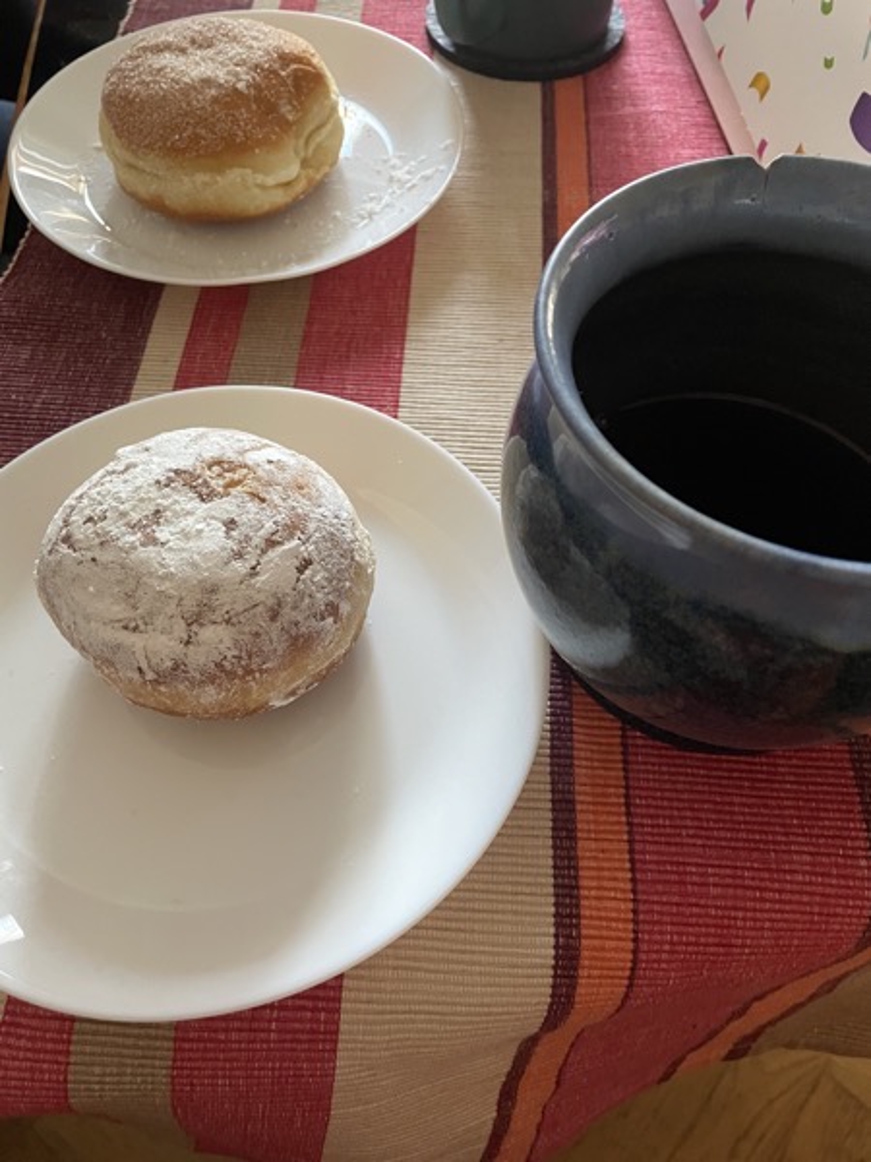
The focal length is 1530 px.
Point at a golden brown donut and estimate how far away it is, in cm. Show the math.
Pixel: (210, 572)
Endpoints: (39, 560), (372, 583)
Size in the image = sqrt((372 - 39)^2 + (583 - 560)^2) = 334 px
Physical size: about 8.8 cm
Distance = focal length * physical size / size in the image = 1530 * 8.8 / 334 = 40.3 cm
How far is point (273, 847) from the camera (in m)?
0.390
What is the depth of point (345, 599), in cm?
41.1
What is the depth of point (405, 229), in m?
0.545
